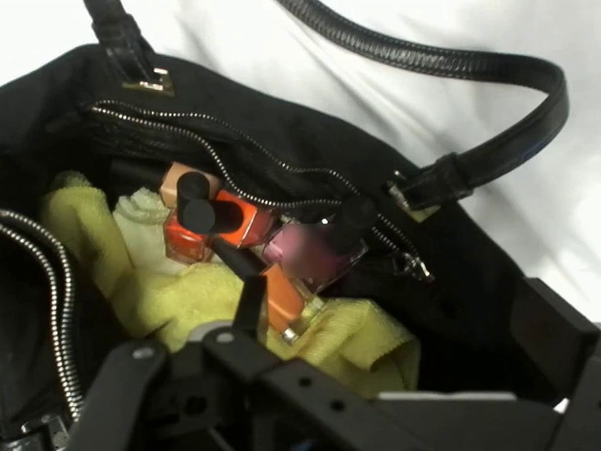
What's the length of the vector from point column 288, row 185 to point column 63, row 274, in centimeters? The distance is about 11.6 cm.
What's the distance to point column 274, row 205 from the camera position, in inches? Its depth is about 10.2 in.
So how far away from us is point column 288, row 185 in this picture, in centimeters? That's 25.0 cm.
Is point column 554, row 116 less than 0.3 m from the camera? Yes.
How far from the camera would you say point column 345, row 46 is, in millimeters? 260 mm.
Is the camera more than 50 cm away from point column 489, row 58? No.
